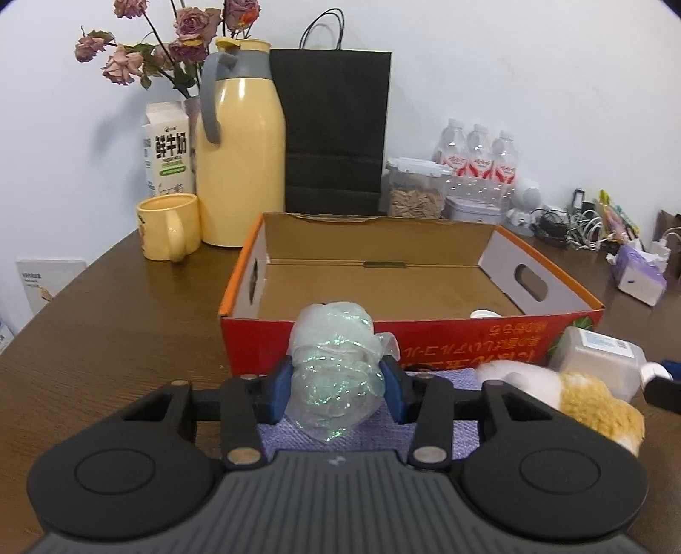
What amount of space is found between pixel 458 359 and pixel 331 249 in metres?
0.238

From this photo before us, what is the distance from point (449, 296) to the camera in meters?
0.370

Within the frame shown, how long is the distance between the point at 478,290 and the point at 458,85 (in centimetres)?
48.1

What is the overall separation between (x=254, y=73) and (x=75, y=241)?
2.492 ft

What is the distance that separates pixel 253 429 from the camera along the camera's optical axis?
70mm

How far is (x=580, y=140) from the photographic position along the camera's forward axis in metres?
0.595

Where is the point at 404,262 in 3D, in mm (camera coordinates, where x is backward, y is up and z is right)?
(-431, 31, 91)

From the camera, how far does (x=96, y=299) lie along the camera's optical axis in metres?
0.308

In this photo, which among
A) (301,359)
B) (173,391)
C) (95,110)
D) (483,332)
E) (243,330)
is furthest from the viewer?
(95,110)

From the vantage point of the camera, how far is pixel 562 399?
0.512 ft

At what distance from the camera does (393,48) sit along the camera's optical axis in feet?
1.715

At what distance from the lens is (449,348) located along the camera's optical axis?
212 millimetres

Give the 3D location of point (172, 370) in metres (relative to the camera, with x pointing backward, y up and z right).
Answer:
(-0.233, -0.071, -0.139)

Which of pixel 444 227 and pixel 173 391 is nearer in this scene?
pixel 173 391

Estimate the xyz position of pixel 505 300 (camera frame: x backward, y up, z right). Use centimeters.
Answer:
(-36.7, -2.0, 21.2)

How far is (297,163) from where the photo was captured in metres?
0.541

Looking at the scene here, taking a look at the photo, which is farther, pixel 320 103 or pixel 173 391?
pixel 320 103

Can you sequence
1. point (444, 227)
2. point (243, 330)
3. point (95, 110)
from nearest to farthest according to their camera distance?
point (243, 330)
point (444, 227)
point (95, 110)

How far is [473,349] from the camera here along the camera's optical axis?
0.710 ft

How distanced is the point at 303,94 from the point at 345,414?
1.737ft

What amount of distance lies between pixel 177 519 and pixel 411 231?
1.339 ft

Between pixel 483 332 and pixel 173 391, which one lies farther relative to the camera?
pixel 483 332

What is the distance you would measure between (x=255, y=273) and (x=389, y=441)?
209 millimetres
